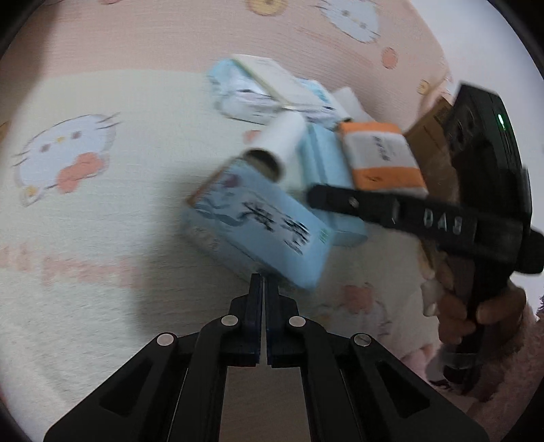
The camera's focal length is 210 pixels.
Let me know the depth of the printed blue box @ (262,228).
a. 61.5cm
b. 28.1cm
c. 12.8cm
c.
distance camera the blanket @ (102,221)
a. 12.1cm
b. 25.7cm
a.
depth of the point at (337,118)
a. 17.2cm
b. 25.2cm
b.
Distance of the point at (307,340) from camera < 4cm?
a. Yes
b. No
b.
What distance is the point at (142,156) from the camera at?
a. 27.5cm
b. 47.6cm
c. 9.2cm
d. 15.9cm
d.
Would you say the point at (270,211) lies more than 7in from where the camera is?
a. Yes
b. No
b.
